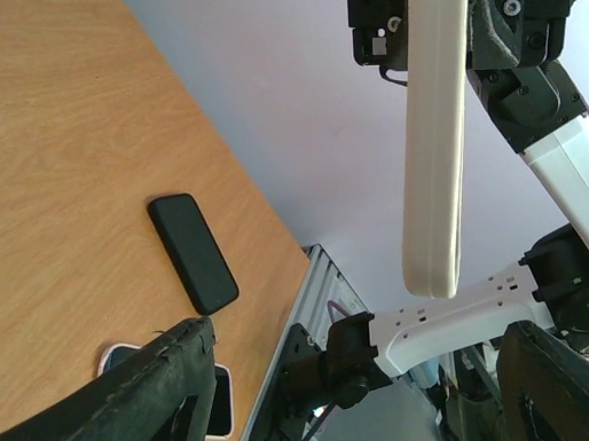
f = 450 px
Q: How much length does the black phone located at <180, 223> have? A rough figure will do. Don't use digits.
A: fifteen centimetres
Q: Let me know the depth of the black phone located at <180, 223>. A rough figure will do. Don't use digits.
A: fifty-three centimetres
